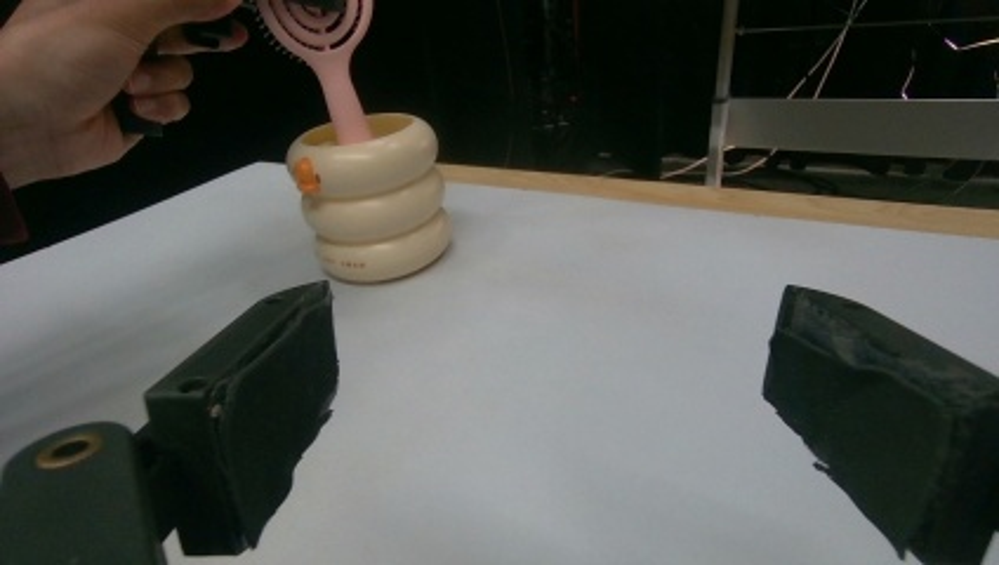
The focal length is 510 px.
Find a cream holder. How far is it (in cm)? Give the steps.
Position in the image: (368, 182)
Endpoints: (302, 213), (443, 185)
Size in the image = √((443 − 302)² + (213 − 185)²) = 144 px
True size ≈ 9.7 cm
Distance from the camera = focal length × true size ÷ size in the image = 510 × 9.7 ÷ 144 = 34.4 cm
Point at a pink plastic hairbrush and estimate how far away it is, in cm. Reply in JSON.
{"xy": [321, 29], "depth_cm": 31.0}
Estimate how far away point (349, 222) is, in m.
0.333
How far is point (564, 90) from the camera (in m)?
1.967
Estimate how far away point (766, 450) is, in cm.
21.1
